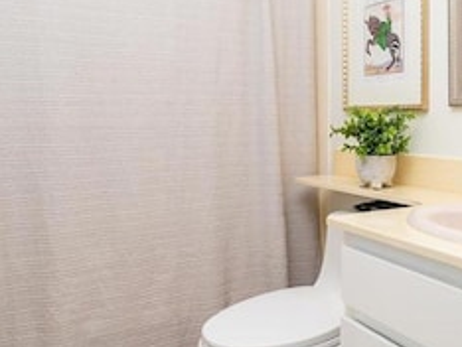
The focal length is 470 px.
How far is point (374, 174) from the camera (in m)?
1.54
